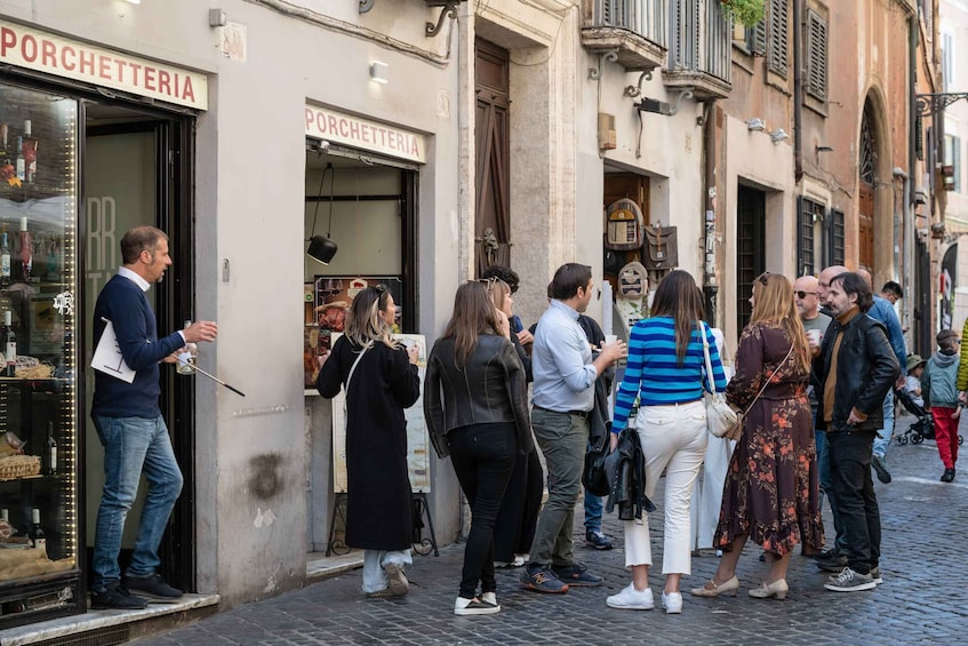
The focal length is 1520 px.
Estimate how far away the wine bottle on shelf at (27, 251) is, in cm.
713.3
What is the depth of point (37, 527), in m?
7.195
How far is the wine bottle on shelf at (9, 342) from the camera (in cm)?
708.6
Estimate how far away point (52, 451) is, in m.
7.262
